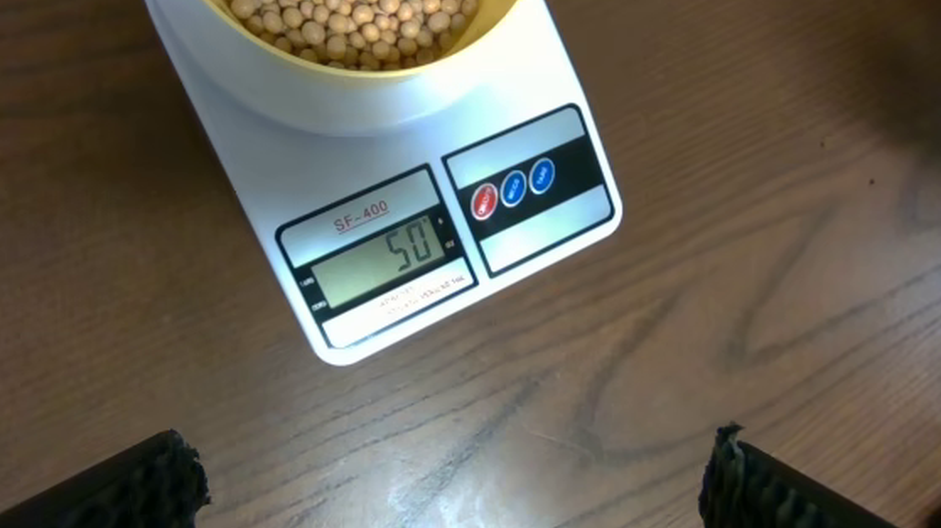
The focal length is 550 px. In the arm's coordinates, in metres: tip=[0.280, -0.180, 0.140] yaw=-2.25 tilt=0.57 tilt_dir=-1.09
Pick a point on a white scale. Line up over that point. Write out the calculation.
White scale: at (408, 218)
Spot straight below the gripper: (369, 376)
Offset right in the image ≈ 0.013 m
Offset up in the image ≈ 0.065 m
Image right, in the arm's axes = (cos(yaw), sin(yaw)) = (cos(-2.25), sin(-2.25)) = (-0.628, -0.778)
Image up, in the arm's axes = (-sin(yaw), cos(yaw)) = (0.778, -0.628)
Move = offset right × image right + offset up × image up = 0.013 × (-0.628, -0.778) + 0.065 × (0.778, -0.628) = (0.042, -0.051) m
Goal = tip + move = (0.280, -0.180) + (0.042, -0.051) = (0.322, -0.231) m
Length of the move = √(0.042² + (-0.051)²) = 0.066 m
Lined up before the move (within 0.02 m)? 0.066 ≥ 0.02, so no
